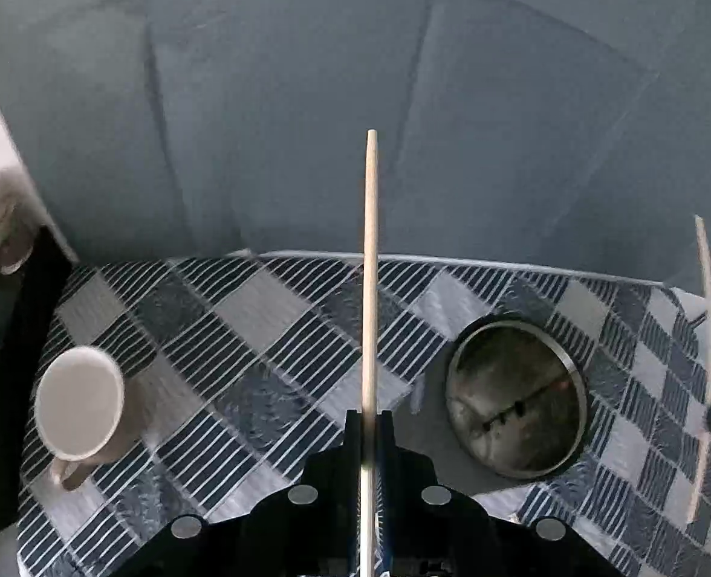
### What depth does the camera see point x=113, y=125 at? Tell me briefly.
From the lens, point x=113, y=125 is about 25.7 centimeters away.

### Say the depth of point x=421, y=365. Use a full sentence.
The distance from the camera to point x=421, y=365 comes out to 38.2 centimeters.

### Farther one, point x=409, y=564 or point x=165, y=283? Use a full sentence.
Between point x=409, y=564 and point x=165, y=283, the object deeper in the scene is point x=165, y=283.

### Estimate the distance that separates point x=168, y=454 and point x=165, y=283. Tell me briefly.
distance from point x=168, y=454 to point x=165, y=283 is roughly 19.4 centimeters

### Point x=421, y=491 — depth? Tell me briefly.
From the lens, point x=421, y=491 is about 7.8 centimeters away.

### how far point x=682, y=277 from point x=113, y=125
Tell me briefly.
The distance of point x=682, y=277 from point x=113, y=125 is about 85.5 centimeters.

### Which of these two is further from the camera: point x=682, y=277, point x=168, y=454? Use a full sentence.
Of the pair point x=682, y=277 and point x=168, y=454, the one farther out is point x=682, y=277.

